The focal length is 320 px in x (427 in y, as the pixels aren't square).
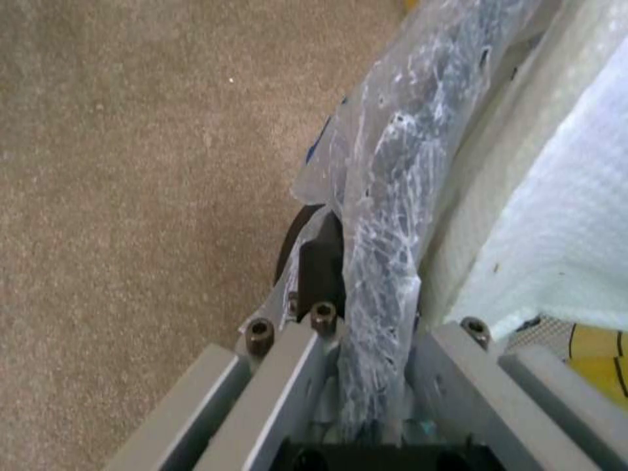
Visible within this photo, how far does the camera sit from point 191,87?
1.339 feet

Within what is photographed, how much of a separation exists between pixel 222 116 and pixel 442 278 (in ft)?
1.205

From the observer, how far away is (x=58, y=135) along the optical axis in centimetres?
34.5

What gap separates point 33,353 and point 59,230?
3.63 inches

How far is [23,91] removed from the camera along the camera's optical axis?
34.4cm

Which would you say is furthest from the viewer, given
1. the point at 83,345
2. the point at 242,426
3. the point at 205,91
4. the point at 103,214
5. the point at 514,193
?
the point at 205,91

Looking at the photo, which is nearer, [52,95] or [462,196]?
[462,196]

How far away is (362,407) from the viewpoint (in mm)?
96

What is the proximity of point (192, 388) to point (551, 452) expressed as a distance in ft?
0.250

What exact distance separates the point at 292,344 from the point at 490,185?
69 mm

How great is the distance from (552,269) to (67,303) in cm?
39.0

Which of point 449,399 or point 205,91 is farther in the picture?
point 205,91

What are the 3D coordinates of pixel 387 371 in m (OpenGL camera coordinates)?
(0.023, -0.030, -0.096)

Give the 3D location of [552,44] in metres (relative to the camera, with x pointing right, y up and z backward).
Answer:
(0.065, 0.039, -0.086)

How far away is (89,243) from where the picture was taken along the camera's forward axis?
33.3cm

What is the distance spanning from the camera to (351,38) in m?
0.517

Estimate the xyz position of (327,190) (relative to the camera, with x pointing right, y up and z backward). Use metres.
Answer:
(0.007, 0.016, -0.145)

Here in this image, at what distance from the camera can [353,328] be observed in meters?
0.099

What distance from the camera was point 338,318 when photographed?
0.340 ft

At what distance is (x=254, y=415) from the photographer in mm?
69

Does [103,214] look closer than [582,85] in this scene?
No

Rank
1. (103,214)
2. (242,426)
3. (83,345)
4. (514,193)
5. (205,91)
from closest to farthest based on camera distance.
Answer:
1. (242,426)
2. (514,193)
3. (83,345)
4. (103,214)
5. (205,91)

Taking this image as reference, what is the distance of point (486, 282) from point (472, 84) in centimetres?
5.1
